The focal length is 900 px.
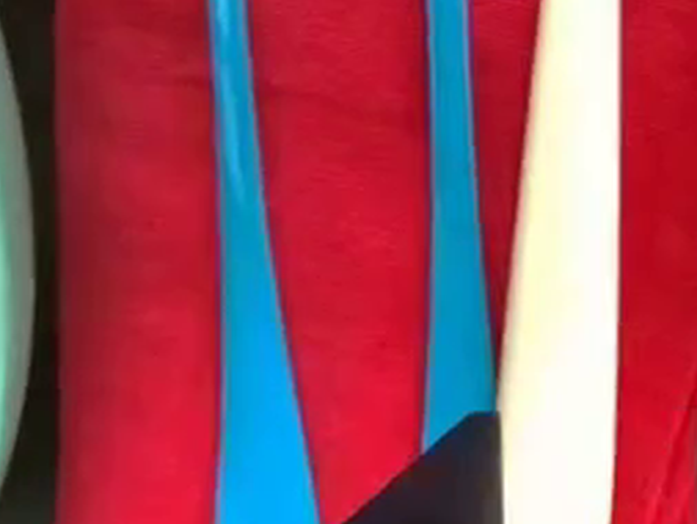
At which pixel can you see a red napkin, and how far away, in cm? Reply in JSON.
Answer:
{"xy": [359, 122], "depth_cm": 13.8}

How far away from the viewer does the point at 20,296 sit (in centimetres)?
13.0

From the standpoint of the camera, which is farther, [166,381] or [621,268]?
[166,381]

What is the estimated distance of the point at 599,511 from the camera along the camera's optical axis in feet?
0.460

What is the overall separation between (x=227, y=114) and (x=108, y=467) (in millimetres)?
71

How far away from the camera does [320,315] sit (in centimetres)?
15.1

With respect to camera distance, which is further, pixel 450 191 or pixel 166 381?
pixel 166 381

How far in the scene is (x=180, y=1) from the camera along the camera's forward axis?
0.141 m

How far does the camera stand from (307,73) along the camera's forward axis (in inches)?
5.44

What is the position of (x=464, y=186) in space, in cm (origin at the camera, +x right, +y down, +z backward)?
(1.8, -1.1, -13.5)

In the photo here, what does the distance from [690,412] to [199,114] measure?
9.0 cm

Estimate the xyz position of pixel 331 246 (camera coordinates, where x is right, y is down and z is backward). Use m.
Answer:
(-0.002, -0.002, -0.147)

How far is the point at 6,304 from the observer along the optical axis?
0.125 meters

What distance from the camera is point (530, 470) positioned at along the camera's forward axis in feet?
0.462

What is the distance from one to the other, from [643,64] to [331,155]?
0.161 ft

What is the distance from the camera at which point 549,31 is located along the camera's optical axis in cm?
12.3

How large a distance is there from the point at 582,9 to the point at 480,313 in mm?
49
